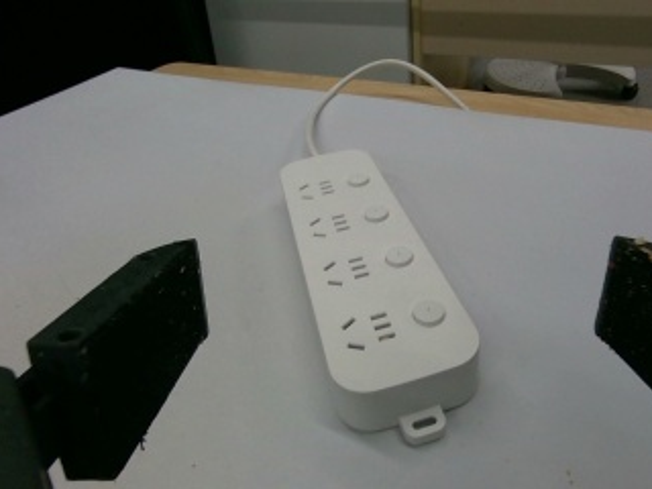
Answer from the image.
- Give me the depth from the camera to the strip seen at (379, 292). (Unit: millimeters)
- around 213mm
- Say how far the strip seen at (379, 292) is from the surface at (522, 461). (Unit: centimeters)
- around 9.3cm
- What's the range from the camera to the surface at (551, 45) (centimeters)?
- around 118.1cm
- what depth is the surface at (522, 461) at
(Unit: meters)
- around 0.169m
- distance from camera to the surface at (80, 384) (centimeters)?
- around 6.4cm
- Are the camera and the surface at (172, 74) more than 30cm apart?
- yep
